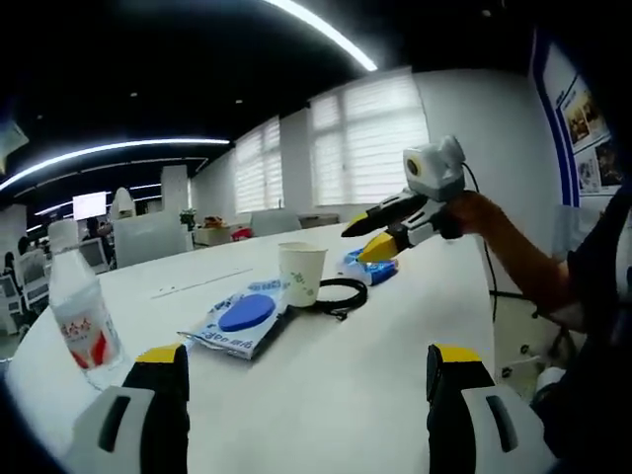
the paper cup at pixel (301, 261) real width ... 5.6 cm
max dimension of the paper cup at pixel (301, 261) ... 9.7 cm
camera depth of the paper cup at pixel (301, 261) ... 27.1 cm
